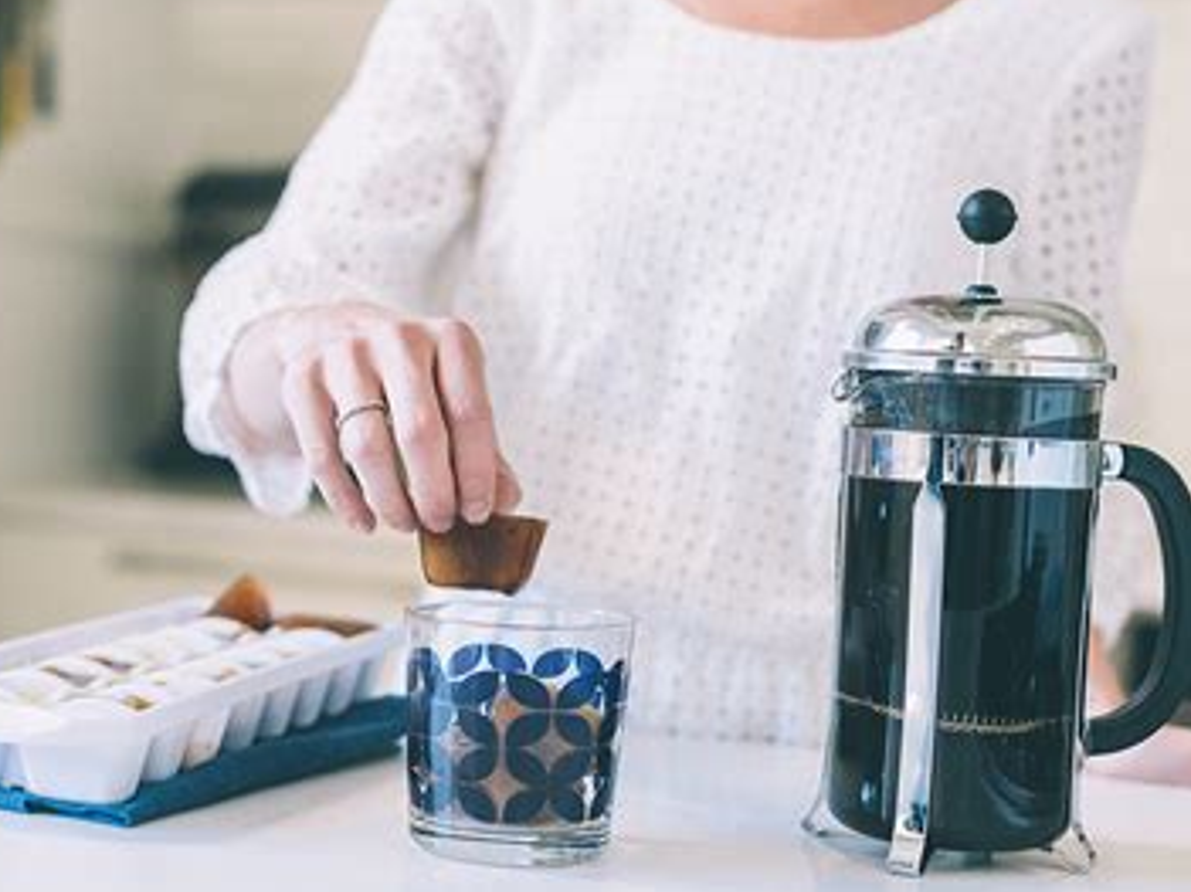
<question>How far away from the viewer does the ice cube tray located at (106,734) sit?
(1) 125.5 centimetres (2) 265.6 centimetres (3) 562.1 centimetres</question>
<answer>1</answer>
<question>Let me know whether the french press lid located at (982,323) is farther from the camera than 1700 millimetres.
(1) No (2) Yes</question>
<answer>1</answer>
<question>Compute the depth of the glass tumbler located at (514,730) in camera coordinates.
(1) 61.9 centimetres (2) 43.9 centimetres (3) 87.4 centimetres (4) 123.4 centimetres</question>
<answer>4</answer>
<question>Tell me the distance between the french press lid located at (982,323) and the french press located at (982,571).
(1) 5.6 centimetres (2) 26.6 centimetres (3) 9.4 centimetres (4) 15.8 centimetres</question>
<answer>3</answer>
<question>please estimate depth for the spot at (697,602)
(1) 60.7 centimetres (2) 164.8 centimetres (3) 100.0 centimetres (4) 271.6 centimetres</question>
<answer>2</answer>
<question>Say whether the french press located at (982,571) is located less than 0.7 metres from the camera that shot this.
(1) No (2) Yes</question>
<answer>1</answer>
